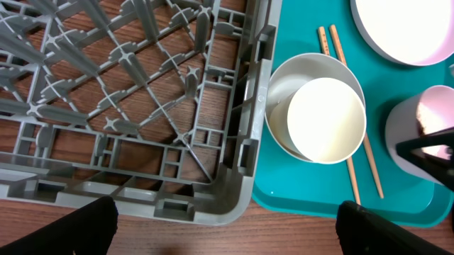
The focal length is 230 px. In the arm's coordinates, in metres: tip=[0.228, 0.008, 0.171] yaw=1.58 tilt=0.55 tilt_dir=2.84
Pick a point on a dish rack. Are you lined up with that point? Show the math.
Dish rack: at (40, 180)
Spot straight below the gripper: (199, 167)
Offset right in the picture ~ -0.125 m
Offset up in the picture ~ -0.001 m
Picture right, in the arm's axes = (cos(yaw), sin(yaw)) = (cos(1.58), sin(1.58)) = (-0.009, 1.000)
Picture up, in the arm's axes = (-sin(yaw), cos(yaw)) = (-1.000, -0.009)
Move = offset right * picture right + offset up * picture up = -0.125 * (-0.009, 1.000) + (-0.001) * (-1.000, -0.009) = (0.002, -0.125) m
New position = tip + move = (0.228, 0.008) + (0.002, -0.125) = (0.230, -0.117) m
Distance to move = sqrt(0.002**2 + (-0.125)**2) = 0.125 m
Lined up (within 0.02 m)? 0.125 >= 0.02, so no
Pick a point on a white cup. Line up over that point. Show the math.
White cup: at (317, 119)
Spot straight below the gripper: (199, 167)
Offset right in the picture ~ 0.098 m
Offset up in the picture ~ 0.049 m
Picture right, in the arm's axes = (cos(yaw), sin(yaw)) = (cos(1.58), sin(1.58)) = (-0.009, 1.000)
Picture up, in the arm's axes = (-sin(yaw), cos(yaw)) = (-1.000, -0.009)
Move = offset right * picture right + offset up * picture up = 0.098 * (-0.009, 1.000) + 0.049 * (-1.000, -0.009) = (-0.050, 0.098) m
New position = tip + move = (0.228, 0.008) + (-0.050, 0.098) = (0.178, 0.106) m
Distance to move = sqrt((-0.050)**2 + 0.098**2) = 0.110 m
Already lined up (within 0.02 m)? 0.110 >= 0.02, so no
